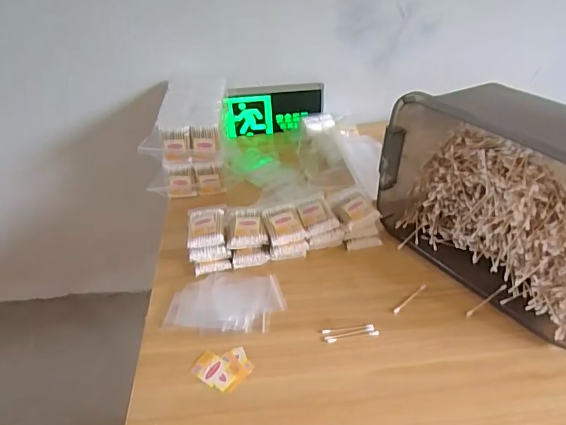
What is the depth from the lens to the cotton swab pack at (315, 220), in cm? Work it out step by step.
Edge pixels: (311, 200), (324, 232)
Physical size parallel to the image plane ≈ 5.7 cm
Apparent size = √((324 - 311)² + (232 - 200)²) = 35 px
Focal length ≈ 450 px
Distance from the camera = focal length × physical size / apparent size = 450 × 5.7 / 35 = 73.3 cm
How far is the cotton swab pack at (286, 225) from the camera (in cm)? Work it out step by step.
Edge pixels: (277, 205), (289, 243)
Physical size parallel to the image plane ≈ 6.4 cm
Apparent size = √((289 - 277)² + (243 - 205)²) = 40 px
Distance from the camera = focal length × physical size / apparent size = 450 × 6.4 / 40 = 72.0 cm
